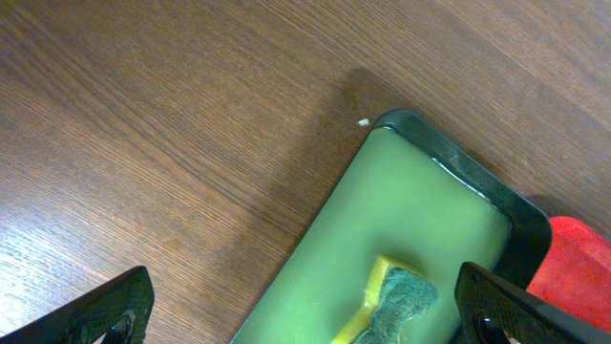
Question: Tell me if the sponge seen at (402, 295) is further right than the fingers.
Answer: yes

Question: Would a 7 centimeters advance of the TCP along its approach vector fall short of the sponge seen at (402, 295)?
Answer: yes

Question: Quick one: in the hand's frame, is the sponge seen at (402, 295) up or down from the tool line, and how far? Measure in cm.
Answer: 13.1 centimeters down

